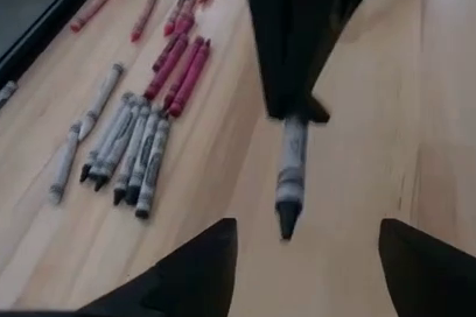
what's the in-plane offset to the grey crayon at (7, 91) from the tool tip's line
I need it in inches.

11.0 inches left, 0.2 inches up

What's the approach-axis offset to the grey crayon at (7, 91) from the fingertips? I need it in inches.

10.7 inches

